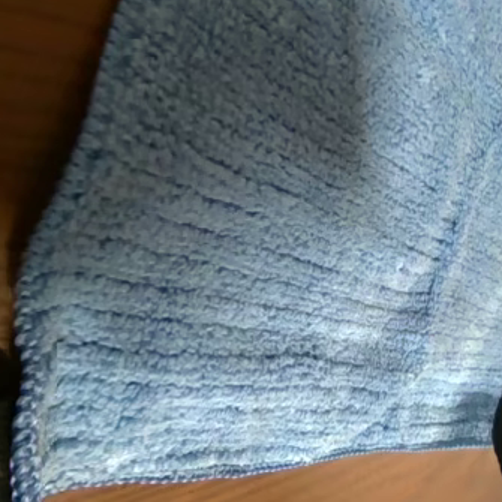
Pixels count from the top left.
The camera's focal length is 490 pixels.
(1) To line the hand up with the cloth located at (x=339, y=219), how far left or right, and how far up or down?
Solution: 2.6 centimeters to the right / 1.3 centimeters up.
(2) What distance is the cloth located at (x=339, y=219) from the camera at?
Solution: 14.3 centimeters.
